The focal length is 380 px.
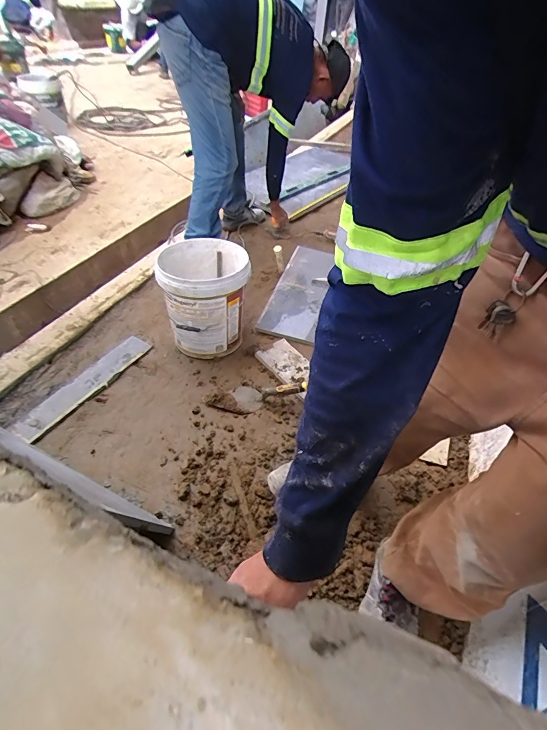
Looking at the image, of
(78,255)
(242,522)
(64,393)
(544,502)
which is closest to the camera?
(544,502)

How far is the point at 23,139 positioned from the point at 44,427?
5.681 feet

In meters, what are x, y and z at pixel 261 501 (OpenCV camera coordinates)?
(-0.030, 0.348, 0.977)

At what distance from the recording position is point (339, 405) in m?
0.304

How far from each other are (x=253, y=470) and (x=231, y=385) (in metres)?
0.308

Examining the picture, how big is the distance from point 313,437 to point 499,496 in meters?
0.319

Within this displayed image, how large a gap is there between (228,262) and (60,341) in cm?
65.8

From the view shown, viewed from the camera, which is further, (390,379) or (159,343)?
(159,343)

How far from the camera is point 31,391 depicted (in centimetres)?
123.1

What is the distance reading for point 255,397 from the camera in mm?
1219

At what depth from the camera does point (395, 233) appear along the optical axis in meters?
0.240

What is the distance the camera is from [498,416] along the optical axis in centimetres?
50.9

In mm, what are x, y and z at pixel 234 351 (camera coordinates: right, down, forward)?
(-140, -49, 1362)

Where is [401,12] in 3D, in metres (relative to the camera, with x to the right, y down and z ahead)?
(0.061, -0.169, 0.184)

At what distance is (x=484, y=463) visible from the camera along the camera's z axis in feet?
3.348

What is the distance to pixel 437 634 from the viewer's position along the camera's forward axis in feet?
2.587

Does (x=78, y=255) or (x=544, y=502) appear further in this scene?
(x=78, y=255)

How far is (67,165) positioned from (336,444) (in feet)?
8.565

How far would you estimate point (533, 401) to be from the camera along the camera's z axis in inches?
18.40

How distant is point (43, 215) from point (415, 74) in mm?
2313

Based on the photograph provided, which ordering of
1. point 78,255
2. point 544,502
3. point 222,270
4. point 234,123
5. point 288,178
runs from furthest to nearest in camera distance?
point 288,178, point 78,255, point 234,123, point 222,270, point 544,502

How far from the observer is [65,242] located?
74.63 inches

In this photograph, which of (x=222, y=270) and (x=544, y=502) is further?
(x=222, y=270)
